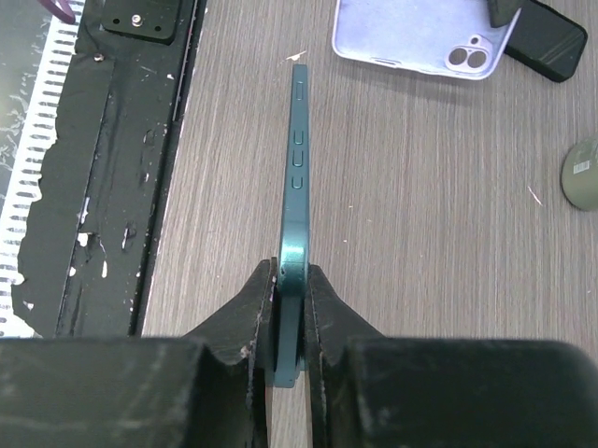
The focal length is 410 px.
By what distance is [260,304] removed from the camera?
100 mm

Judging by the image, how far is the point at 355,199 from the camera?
402 millimetres

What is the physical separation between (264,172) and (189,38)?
159mm

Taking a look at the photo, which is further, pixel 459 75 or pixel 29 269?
pixel 459 75

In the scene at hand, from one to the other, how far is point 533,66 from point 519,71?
0.016 meters

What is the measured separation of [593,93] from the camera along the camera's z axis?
462 millimetres

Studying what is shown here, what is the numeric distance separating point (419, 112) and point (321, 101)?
105 mm

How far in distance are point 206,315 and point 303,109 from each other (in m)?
0.260

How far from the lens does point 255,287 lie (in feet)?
0.373

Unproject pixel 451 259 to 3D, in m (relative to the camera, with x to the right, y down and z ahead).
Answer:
(0.153, 0.036, 0.404)

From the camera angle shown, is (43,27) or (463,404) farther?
(43,27)

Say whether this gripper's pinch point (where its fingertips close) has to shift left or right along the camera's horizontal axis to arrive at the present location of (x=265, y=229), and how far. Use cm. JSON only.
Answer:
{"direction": "left", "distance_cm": 2.8}

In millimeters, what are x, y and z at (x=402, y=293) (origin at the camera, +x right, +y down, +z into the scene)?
(100, 67, 391)

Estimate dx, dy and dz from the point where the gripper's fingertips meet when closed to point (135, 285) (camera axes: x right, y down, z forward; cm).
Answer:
(-14.3, 3.8, 21.1)

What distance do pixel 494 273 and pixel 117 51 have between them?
43.5 cm

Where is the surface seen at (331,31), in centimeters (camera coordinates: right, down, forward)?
(3.4, -20.6, 43.1)

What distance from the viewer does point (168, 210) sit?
1.234ft

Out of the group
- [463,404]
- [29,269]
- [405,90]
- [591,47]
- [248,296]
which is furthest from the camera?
[591,47]

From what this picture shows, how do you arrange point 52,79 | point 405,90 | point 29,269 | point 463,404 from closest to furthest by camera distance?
point 463,404 → point 29,269 → point 52,79 → point 405,90

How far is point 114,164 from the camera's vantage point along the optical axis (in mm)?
375

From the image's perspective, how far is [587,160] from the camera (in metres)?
0.401

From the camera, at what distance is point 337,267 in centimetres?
38.7

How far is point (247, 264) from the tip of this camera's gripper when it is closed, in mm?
233

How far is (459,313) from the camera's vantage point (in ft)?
1.296

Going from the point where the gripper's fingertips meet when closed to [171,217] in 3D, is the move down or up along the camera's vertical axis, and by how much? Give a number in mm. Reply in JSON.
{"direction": "up", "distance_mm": 24}

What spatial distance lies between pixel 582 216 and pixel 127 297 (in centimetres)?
47.0
